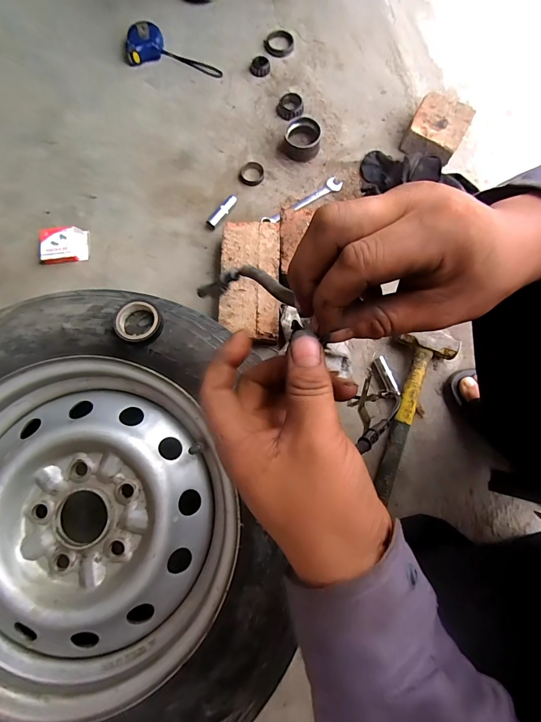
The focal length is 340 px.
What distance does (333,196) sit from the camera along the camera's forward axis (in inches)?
28.71

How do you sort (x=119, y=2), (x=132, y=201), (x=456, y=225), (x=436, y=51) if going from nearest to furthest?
(x=456, y=225), (x=132, y=201), (x=119, y=2), (x=436, y=51)

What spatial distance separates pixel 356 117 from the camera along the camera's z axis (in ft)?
2.50

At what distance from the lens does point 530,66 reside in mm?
1008

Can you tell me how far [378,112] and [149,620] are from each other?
39.86 inches

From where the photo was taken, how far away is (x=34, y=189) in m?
0.72

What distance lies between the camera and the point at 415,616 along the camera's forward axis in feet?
0.56

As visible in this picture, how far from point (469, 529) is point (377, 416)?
24.4cm

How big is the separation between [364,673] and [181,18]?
117.4 centimetres

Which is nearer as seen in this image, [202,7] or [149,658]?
[149,658]

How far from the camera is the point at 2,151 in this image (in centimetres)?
72.5

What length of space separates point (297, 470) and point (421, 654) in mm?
106

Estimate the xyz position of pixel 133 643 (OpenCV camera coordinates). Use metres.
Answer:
(-0.171, 0.352, 0.430)

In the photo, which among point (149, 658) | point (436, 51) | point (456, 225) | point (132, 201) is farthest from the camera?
point (436, 51)

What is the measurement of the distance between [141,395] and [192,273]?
0.966ft

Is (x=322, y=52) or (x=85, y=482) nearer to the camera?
(x=85, y=482)

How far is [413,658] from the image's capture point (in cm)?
16.2

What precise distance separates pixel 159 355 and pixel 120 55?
797 mm

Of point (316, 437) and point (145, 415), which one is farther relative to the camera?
point (145, 415)

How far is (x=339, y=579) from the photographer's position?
0.16 m

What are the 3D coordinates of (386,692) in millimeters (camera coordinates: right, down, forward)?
(51, 146, 152)

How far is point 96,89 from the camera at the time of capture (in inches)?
30.42

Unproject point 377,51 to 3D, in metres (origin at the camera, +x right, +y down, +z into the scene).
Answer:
(0.247, -0.716, 0.800)
